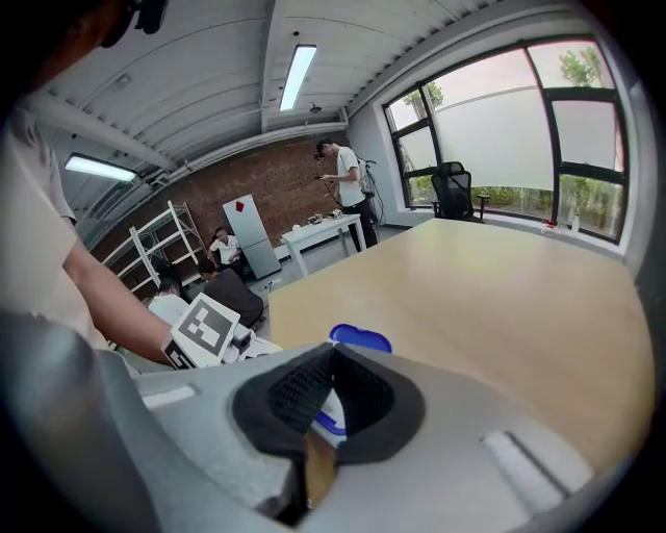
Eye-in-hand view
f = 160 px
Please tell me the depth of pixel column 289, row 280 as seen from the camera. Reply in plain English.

About 251 centimeters.

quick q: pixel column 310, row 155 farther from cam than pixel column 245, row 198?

Yes.

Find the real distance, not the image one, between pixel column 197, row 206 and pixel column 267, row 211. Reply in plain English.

Roughly 152 centimeters.

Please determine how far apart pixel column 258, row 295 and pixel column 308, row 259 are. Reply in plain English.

Approximately 120 centimeters.

